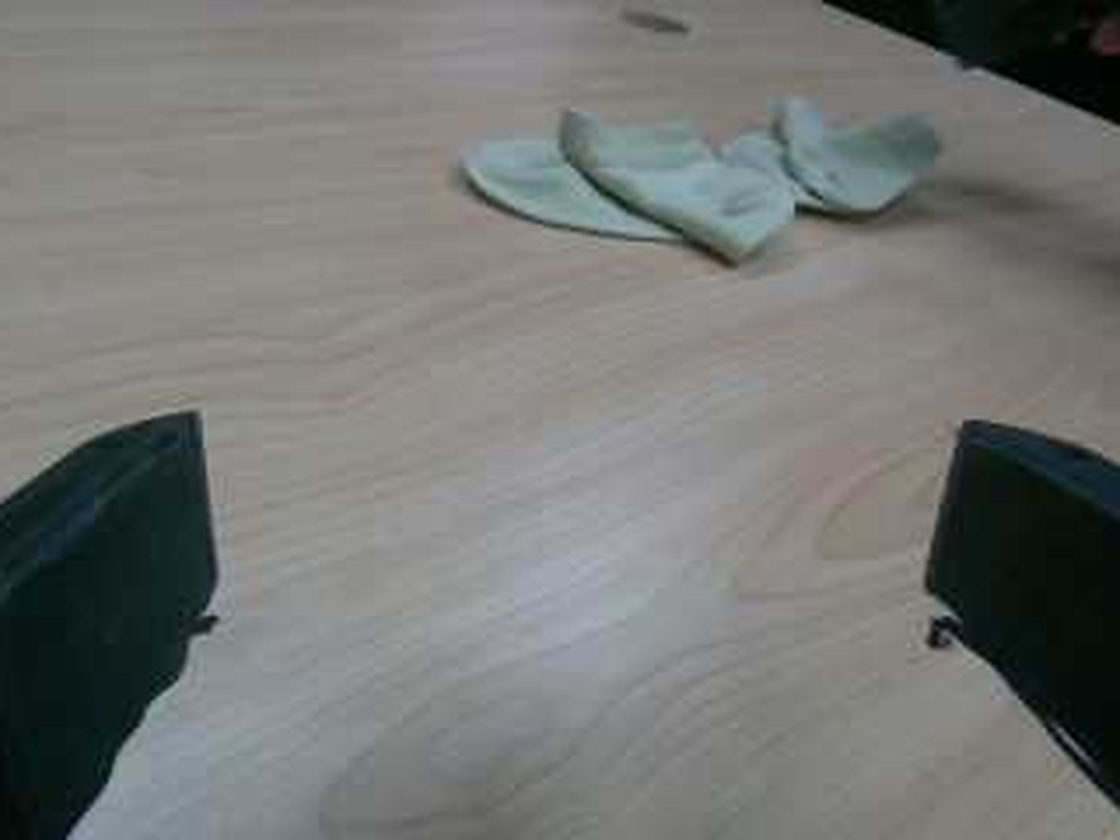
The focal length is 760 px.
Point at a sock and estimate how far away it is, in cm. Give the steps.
Location: (729, 204)
Endpoints: (564, 111), (774, 230)
Span in the image = sqrt((774 - 564)**2 + (230 - 111)**2) = 241 px
True span ~ 9.1 cm
Depth = focal length * true span / span in the image = 760 * 9.1 / 241 = 28.7 cm
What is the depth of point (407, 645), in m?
0.147
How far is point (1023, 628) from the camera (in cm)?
7.8
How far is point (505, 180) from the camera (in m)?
0.290
